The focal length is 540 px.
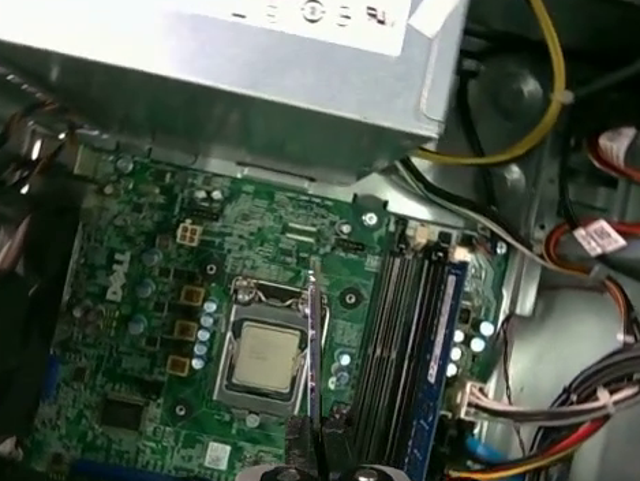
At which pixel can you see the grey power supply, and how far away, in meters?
(219, 3), 0.141 meters

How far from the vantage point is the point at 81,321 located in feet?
0.895

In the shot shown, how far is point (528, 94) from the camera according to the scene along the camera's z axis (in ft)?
1.021

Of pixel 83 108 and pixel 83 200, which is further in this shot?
pixel 83 200

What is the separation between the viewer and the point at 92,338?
274mm

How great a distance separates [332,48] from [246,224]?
0.495 ft

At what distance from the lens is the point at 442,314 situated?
27.5 cm

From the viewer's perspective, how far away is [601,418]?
0.813 ft

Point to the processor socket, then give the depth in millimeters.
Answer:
[265,358], 278 millimeters

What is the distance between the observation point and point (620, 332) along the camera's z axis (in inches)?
10.48

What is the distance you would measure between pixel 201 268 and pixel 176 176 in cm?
4.9

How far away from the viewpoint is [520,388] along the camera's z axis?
31.8cm

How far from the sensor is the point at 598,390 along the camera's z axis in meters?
0.250

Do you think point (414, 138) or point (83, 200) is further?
point (83, 200)

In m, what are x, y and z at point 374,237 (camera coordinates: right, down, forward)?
(0.029, -0.002, 0.291)

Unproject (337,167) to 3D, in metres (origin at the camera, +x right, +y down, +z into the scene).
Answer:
(0.007, -0.032, 0.237)

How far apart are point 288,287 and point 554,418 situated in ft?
0.450

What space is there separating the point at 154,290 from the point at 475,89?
0.208m

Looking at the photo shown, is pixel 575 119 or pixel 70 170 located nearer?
pixel 70 170

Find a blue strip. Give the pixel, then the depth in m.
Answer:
(449, 330), 0.269 m
